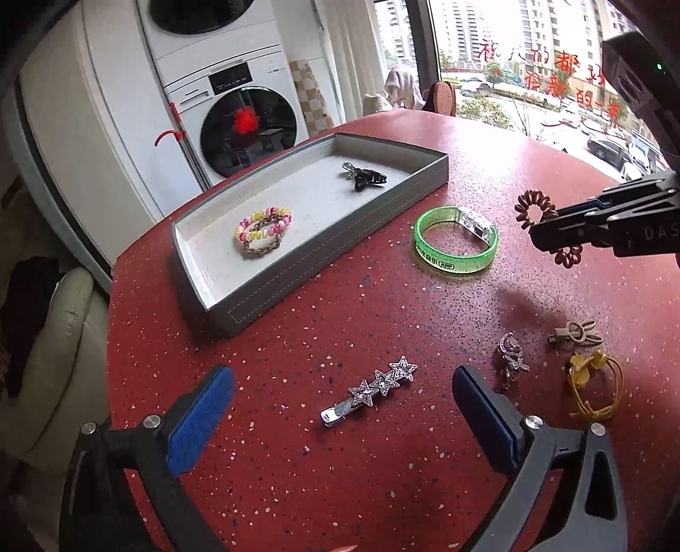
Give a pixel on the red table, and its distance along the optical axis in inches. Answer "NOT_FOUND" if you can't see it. (x=340, y=476), 5 inches
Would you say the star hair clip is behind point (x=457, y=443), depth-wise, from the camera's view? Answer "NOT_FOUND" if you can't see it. Yes.
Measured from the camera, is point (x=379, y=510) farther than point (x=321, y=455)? No.
